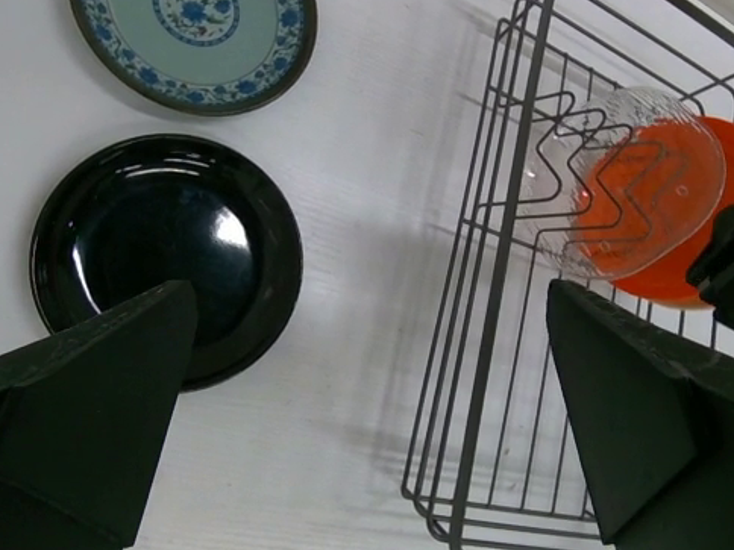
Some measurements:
Which way should the gripper drift, right or left, to bump into the rack at <495, 478>? right
For the longest reach from an image edge to the black plate at <158, 208>, should the arm enter from the left or right edge? right
